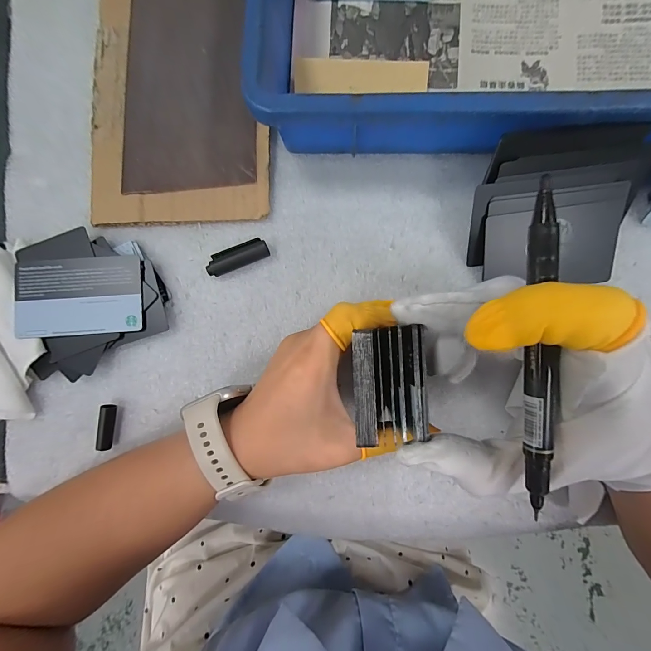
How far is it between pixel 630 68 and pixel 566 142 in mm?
101

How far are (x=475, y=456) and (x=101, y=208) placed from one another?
0.283 meters

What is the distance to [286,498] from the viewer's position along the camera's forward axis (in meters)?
0.226

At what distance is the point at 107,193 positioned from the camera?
235 millimetres

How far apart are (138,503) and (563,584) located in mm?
1196

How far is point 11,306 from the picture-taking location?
8.71 inches

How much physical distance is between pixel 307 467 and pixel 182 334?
0.432ft

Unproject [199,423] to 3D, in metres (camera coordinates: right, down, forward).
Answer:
(-0.069, 0.053, 0.178)

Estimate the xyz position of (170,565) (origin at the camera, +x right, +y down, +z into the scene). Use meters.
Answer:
(-0.175, 0.271, 0.370)

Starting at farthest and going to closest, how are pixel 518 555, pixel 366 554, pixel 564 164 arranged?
pixel 518 555 → pixel 366 554 → pixel 564 164

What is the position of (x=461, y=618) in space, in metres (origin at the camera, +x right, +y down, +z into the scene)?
(0.088, 0.189, 0.211)

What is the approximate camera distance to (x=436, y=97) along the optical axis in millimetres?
175

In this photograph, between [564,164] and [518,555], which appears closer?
[564,164]

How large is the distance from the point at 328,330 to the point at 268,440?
6.6 centimetres

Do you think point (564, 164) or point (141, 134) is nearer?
point (564, 164)

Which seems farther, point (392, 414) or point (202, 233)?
point (202, 233)

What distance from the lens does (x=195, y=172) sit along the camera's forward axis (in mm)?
231

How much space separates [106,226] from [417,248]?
227 millimetres

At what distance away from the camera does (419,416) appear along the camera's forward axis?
0.481 feet

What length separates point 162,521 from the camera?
18.2 centimetres

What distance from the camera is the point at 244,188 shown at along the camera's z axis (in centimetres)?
23.3

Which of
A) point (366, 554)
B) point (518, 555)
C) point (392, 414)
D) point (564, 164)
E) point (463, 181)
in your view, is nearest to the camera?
point (392, 414)

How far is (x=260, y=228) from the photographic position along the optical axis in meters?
0.239
